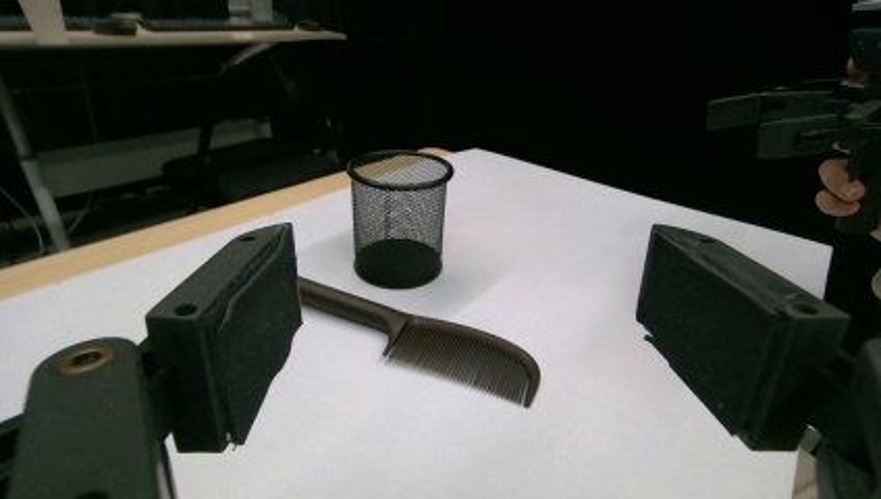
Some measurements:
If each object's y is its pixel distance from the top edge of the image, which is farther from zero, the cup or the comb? the comb
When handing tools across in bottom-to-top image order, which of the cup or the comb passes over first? the comb
